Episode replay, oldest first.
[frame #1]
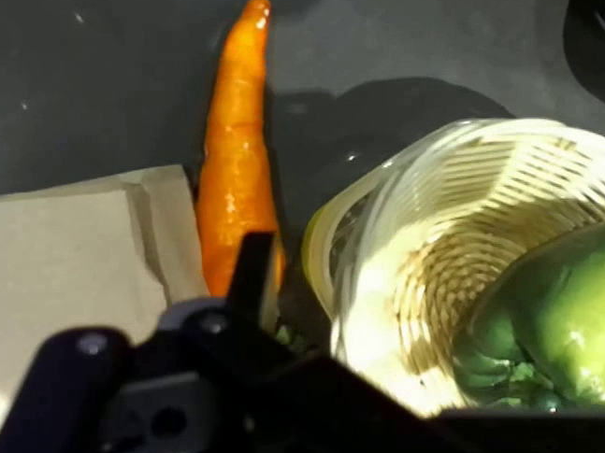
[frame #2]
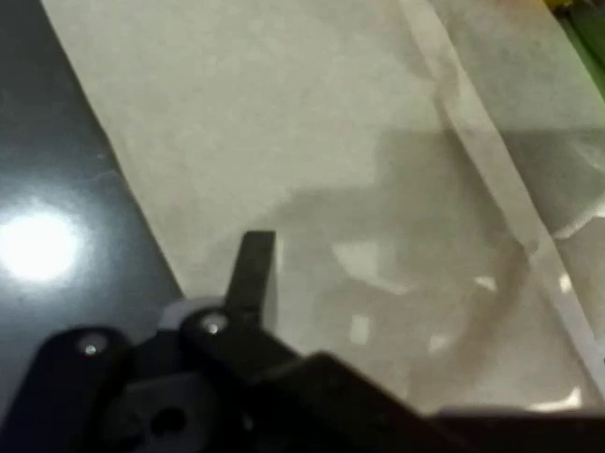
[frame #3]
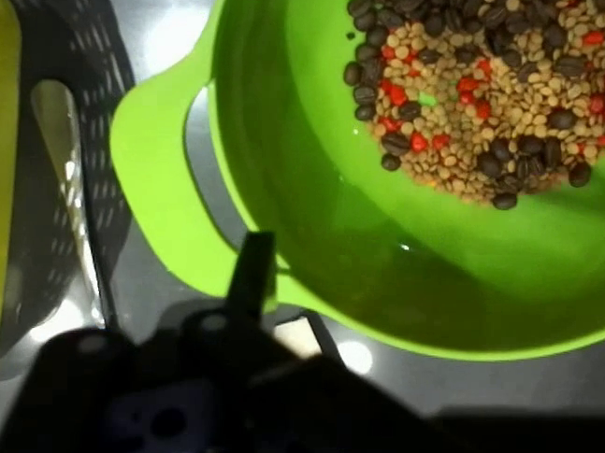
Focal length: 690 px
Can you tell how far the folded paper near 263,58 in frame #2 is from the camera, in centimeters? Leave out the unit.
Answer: 18.8
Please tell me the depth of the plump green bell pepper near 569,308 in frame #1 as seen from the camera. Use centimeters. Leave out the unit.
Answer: 21.1
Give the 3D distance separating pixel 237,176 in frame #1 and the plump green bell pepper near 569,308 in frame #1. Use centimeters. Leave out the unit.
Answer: 14.0
